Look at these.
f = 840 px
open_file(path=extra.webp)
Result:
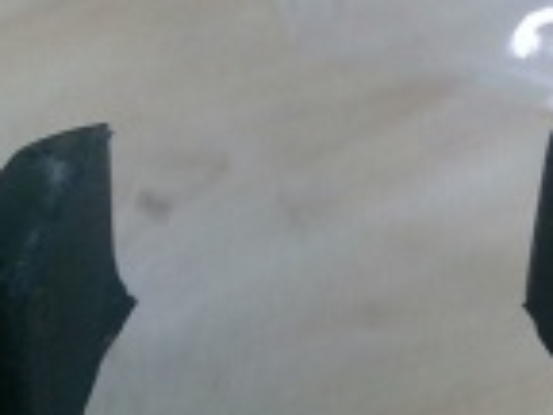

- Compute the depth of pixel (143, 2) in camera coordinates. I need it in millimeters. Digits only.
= 232
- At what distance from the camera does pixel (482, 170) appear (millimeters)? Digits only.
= 215
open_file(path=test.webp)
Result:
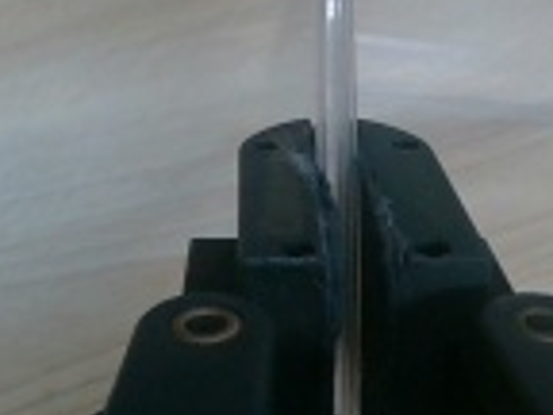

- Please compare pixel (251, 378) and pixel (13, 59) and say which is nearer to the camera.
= pixel (251, 378)
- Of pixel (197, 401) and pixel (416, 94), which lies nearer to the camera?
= pixel (197, 401)
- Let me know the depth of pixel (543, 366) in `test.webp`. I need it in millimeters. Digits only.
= 70
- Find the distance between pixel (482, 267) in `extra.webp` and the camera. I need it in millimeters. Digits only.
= 205
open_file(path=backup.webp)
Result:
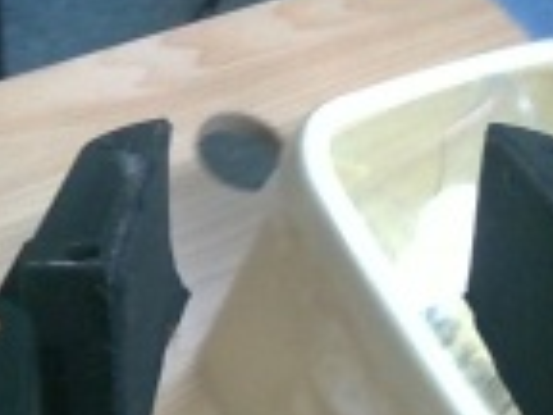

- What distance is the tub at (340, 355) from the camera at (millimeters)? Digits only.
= 264
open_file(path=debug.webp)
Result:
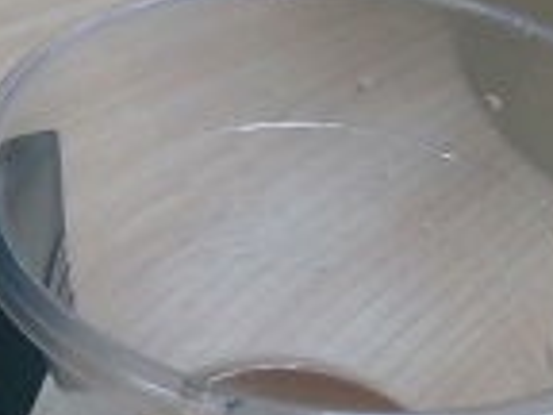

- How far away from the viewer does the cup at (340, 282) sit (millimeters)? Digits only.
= 151
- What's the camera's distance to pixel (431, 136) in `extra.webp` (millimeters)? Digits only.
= 219
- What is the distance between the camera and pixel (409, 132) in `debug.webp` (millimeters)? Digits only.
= 129
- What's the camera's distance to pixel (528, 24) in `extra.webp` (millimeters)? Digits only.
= 233
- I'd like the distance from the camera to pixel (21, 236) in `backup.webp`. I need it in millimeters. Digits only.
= 357
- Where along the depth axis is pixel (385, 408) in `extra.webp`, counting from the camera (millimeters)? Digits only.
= 191
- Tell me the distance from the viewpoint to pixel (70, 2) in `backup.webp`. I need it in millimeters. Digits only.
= 1260
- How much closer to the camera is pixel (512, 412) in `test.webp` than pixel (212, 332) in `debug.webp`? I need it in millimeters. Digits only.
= 83
